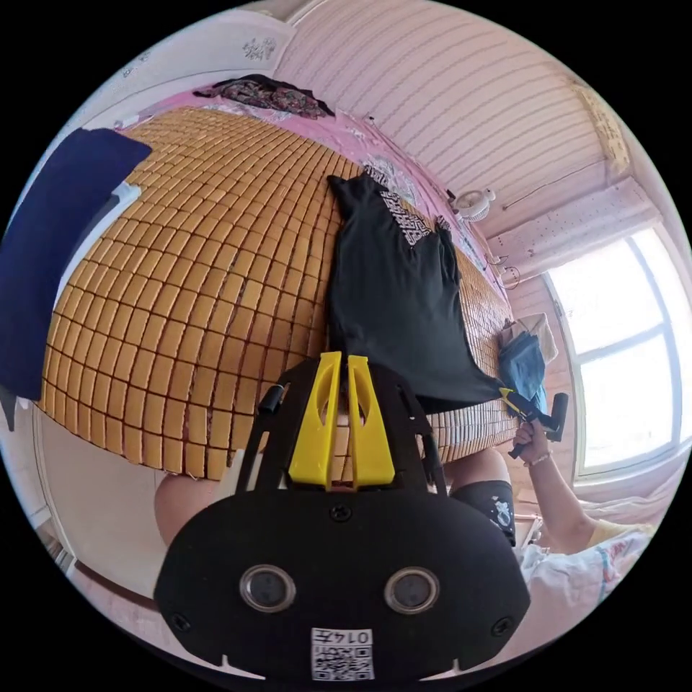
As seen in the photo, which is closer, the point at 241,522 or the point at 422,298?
the point at 241,522

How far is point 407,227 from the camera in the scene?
0.488 m

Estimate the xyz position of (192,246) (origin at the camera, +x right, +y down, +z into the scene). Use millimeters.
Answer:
(-205, -137, 195)

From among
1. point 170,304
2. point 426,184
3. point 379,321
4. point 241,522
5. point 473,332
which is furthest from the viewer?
point 426,184

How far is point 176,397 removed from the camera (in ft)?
0.522

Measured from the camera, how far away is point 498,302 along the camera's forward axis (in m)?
0.996

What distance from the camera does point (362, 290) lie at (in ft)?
1.105

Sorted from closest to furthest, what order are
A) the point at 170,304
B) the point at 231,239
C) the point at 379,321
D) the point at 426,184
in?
the point at 170,304 → the point at 231,239 → the point at 379,321 → the point at 426,184

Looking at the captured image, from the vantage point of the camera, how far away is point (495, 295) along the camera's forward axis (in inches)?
39.32

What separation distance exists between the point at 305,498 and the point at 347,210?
0.471m

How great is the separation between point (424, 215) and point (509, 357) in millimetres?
655

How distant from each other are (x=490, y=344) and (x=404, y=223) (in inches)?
22.19

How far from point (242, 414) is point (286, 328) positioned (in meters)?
0.116

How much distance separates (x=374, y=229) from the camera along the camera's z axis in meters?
0.402

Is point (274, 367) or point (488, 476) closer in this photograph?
point (274, 367)

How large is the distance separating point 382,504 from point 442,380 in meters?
0.389

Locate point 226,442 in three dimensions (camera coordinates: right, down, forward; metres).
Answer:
(-0.129, 0.094, 0.178)

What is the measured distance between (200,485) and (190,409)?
0.281ft

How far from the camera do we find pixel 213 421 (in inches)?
6.93

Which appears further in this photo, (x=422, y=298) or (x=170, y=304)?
(x=422, y=298)

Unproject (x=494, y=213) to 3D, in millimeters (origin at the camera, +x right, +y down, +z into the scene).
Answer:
(1468, -1409, 1458)

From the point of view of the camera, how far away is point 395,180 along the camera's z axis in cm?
65.4

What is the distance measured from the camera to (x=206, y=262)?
204 millimetres
